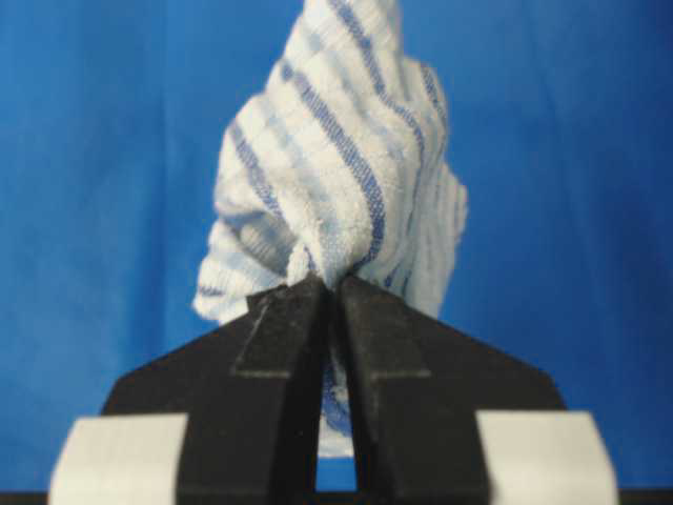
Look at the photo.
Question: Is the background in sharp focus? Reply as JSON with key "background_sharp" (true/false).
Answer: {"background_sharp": false}

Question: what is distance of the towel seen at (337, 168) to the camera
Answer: approx. 5.6 inches

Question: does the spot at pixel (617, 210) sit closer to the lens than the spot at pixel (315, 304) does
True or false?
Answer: false

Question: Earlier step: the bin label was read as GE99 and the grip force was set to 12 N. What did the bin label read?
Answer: GE99

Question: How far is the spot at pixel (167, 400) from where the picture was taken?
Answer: approx. 3.2 inches

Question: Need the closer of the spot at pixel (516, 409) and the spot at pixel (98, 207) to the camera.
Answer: the spot at pixel (516, 409)

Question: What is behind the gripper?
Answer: There is a plain blue surface behind it.

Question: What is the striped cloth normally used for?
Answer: It is normally used for drying or wiping things.

